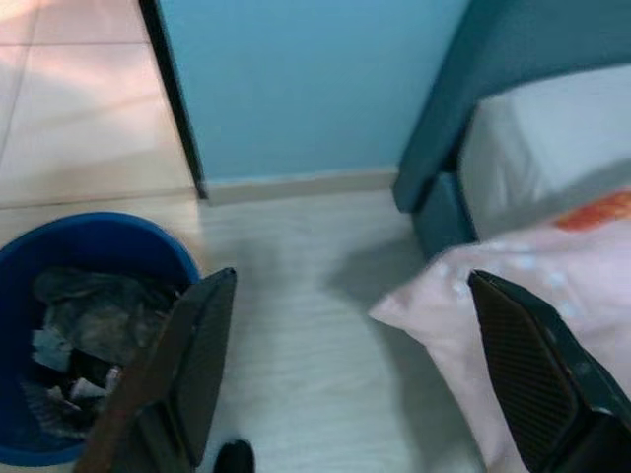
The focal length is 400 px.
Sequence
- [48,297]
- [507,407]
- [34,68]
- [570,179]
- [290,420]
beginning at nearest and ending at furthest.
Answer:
1. [507,407]
2. [570,179]
3. [48,297]
4. [290,420]
5. [34,68]

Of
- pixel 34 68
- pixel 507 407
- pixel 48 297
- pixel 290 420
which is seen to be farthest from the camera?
pixel 34 68

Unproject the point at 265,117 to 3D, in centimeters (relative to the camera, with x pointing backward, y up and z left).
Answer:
(-71.3, 20.2, 8.9)

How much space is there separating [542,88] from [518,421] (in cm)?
57.5

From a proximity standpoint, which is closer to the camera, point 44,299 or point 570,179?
point 570,179

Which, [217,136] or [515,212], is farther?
[217,136]

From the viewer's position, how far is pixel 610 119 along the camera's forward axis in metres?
0.506

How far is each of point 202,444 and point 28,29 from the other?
139.6cm

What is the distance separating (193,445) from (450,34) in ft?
2.215

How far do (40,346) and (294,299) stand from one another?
0.424 m

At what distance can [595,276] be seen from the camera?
0.917 feet

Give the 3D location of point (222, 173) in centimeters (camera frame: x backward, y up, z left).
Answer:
(-83.7, 12.0, 19.4)

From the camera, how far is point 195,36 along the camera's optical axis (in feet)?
1.812

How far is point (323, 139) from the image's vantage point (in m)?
0.795

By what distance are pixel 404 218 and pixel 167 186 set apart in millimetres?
540

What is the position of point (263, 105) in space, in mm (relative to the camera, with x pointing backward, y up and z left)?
(-685, 214, 89)

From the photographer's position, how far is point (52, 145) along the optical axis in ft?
3.036

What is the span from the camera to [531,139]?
504mm

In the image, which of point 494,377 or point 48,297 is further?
point 48,297

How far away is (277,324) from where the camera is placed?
0.785m

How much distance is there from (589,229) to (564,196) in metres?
0.168

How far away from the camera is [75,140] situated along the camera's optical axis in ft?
3.073

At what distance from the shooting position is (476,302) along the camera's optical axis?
0.355 ft
